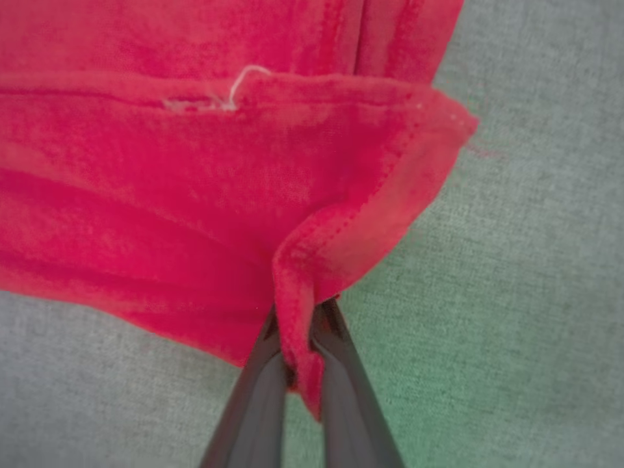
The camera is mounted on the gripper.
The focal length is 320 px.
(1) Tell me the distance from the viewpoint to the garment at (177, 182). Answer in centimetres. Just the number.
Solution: 9.9
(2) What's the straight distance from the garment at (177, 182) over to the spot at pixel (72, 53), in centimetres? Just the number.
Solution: 5.5
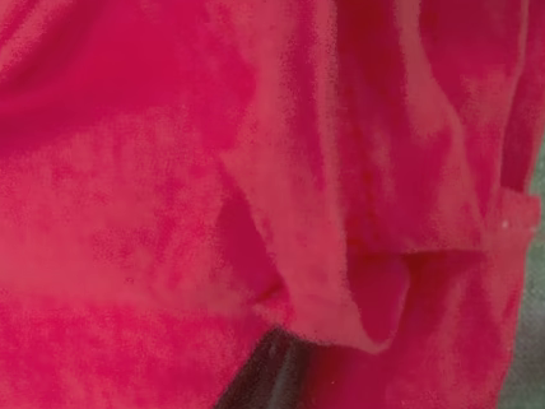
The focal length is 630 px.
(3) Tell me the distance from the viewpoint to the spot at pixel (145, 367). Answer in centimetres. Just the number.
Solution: 11.0
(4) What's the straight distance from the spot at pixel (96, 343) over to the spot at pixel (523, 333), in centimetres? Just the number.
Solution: 7.1
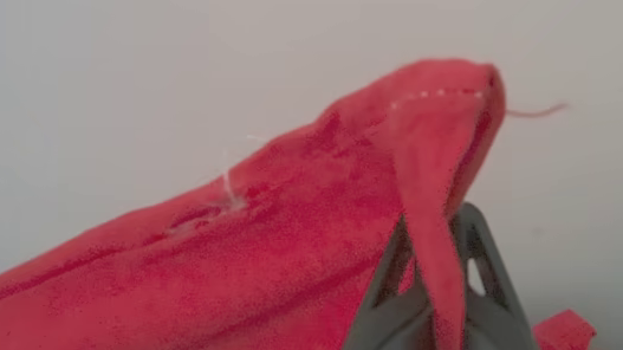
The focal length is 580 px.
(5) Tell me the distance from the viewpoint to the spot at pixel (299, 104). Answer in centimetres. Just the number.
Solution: 41.3
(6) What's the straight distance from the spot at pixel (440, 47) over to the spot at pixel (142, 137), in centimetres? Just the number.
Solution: 23.9
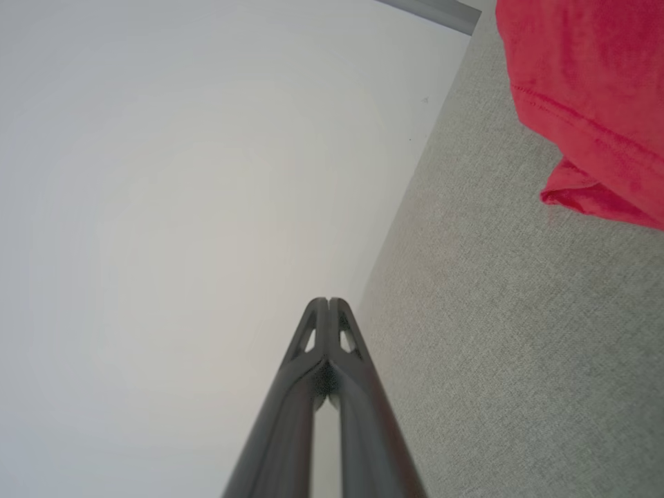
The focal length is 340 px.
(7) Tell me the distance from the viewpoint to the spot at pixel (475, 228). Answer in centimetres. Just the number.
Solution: 23.9
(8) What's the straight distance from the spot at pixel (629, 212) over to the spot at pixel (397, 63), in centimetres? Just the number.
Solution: 49.5
